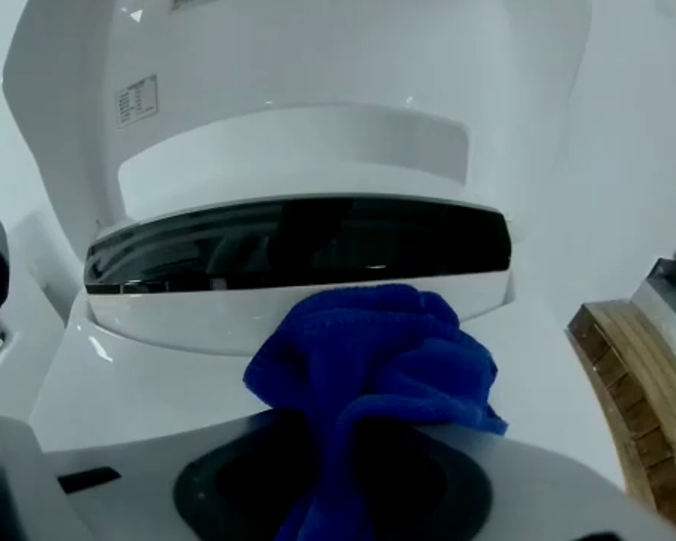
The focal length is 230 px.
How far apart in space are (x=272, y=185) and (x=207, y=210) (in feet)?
0.161

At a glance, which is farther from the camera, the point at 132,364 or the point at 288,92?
the point at 288,92

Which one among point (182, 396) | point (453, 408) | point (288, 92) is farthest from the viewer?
point (288, 92)

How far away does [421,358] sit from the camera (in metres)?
0.093

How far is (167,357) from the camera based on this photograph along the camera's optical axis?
0.113 m

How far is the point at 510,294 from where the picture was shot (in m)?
0.126

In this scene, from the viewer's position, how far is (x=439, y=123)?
0.157 meters

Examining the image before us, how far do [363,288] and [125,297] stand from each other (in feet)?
0.496

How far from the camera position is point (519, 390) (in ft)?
0.307

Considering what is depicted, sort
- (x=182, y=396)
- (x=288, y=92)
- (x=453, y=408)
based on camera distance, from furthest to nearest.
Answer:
1. (x=288, y=92)
2. (x=182, y=396)
3. (x=453, y=408)

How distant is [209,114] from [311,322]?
0.180 m

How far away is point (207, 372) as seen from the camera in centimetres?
11.1

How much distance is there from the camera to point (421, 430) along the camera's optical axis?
0.206 ft

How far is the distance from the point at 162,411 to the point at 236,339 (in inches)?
2.59

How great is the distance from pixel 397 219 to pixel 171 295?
135 mm

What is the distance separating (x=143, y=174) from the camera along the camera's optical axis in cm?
16.0

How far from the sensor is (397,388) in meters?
0.084

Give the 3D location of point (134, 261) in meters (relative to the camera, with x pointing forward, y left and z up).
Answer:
(0.116, 0.130, 0.009)

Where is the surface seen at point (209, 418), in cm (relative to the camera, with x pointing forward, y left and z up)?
(9.9, 7.3, -8.2)

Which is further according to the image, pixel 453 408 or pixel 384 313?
pixel 384 313

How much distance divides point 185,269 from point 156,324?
4.2cm

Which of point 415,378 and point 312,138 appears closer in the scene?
point 415,378

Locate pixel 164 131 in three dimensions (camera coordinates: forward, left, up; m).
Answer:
(0.148, 0.143, 0.121)
